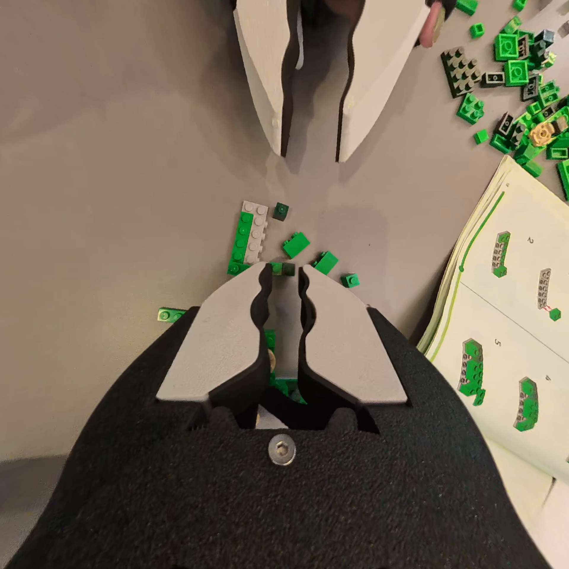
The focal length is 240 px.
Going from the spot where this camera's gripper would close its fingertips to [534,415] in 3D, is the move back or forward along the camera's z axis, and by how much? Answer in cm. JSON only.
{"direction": "forward", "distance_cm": 1.8}

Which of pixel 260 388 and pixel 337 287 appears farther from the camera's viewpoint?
pixel 337 287

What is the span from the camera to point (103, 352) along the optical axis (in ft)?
0.475

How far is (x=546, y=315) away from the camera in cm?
18.9

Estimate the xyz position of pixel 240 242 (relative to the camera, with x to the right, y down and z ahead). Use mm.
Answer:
(-27, -26, 148)

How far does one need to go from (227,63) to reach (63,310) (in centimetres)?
18.2

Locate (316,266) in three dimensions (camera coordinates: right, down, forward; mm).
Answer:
(21, -12, 156)

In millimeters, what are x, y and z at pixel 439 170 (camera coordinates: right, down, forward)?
(115, -84, 176)

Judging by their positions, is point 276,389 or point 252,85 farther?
point 276,389

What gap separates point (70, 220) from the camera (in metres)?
0.140

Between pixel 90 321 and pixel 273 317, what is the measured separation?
110 mm

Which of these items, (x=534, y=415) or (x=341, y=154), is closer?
(x=341, y=154)

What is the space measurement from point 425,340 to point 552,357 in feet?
0.363

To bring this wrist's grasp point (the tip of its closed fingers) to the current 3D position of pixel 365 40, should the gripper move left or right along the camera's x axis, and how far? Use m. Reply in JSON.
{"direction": "right", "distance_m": 0.031}

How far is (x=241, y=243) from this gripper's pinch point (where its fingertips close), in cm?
3.1

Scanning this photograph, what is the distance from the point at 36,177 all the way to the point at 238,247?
0.120 metres

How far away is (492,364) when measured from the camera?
160 millimetres

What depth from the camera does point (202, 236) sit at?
0.152 metres

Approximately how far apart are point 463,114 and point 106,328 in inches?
11.19

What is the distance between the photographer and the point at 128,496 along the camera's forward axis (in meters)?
0.043

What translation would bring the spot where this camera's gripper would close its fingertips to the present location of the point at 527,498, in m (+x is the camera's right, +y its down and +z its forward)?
(0.194, 0.181, 0.048)

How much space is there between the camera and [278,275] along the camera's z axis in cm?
16.0

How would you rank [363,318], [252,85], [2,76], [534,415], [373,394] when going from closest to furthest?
[373,394] → [363,318] → [252,85] → [2,76] → [534,415]

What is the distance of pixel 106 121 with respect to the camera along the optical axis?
0.142 meters

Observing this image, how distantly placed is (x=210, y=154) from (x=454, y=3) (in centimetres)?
13.4

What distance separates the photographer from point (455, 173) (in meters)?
0.178

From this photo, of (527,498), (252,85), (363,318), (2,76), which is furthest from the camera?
(527,498)
